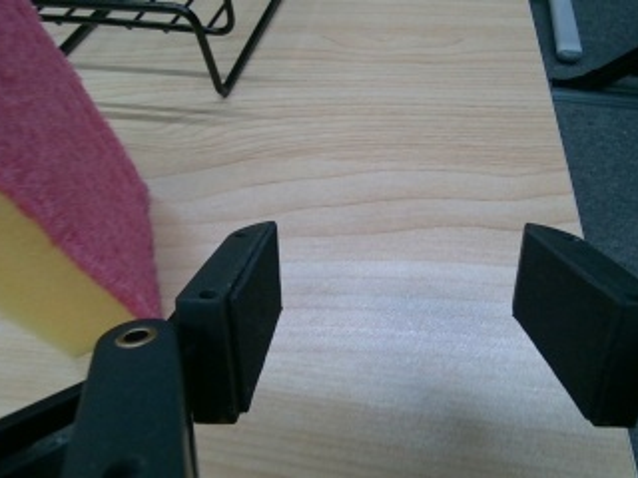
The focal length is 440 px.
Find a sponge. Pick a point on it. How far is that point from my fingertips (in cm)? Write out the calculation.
Where the fingertips would meet: at (396, 264), depth ~ 11.2 cm
Sponge: at (46, 247), depth ~ 10.2 cm
Forward = object depth - fingertip depth = 10.2 - 11.2 = -1.0 cm
Right of the fingertips ~ -8.4 cm
Down from the fingertips ~ -0.4 cm
Distance = sqrt(forward**2 + right**2 + down**2) = sqrt((-1.0)**2 + (-8.4)**2 + (-0.4)**2) = 8.5 cm
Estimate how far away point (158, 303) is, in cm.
14.8
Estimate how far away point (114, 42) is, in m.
0.247
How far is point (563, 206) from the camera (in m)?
0.167
